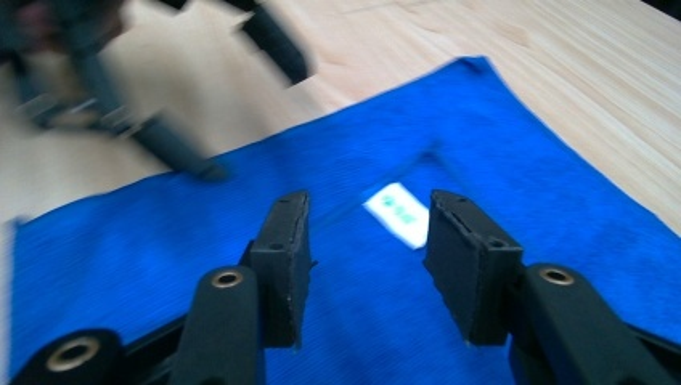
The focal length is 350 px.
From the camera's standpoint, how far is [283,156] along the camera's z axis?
0.204 meters

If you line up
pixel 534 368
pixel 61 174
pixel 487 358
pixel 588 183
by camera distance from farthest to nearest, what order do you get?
1. pixel 588 183
2. pixel 61 174
3. pixel 487 358
4. pixel 534 368

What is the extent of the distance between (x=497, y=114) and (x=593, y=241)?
100 millimetres

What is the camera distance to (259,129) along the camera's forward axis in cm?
21.5

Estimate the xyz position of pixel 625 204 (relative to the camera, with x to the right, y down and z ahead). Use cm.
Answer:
(16.5, 0.7, 20.0)

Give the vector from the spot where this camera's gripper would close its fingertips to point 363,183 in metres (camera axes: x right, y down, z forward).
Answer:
(0.005, -0.011, 0.083)

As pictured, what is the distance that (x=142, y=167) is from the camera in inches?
7.55

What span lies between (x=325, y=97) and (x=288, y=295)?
0.187m

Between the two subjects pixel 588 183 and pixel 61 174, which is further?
pixel 588 183

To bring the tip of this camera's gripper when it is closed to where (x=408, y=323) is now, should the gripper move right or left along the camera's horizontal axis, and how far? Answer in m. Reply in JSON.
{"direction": "right", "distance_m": 0.021}

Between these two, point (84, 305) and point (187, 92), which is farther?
point (187, 92)

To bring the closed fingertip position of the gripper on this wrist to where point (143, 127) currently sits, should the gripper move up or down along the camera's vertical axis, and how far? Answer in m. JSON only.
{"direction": "up", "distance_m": 0.032}

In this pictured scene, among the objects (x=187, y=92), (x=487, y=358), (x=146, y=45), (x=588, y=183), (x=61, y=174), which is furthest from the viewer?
(x=146, y=45)

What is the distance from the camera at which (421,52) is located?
278 millimetres

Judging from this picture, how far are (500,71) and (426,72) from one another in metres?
0.061

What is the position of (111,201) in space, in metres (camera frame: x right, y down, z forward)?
(-0.116, 0.005, 0.176)

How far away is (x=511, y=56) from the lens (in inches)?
11.19

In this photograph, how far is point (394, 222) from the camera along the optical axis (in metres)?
0.182

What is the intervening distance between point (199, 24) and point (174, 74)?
0.215ft

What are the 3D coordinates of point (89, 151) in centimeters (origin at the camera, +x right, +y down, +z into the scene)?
(-14.1, -2.3, 19.5)

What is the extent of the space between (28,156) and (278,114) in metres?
0.139

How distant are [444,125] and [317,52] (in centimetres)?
11.4

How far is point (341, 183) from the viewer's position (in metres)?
0.195

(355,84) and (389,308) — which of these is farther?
(355,84)

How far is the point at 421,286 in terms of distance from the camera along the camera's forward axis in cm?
16.1

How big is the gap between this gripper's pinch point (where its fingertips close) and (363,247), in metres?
0.063

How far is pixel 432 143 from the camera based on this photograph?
0.218 metres
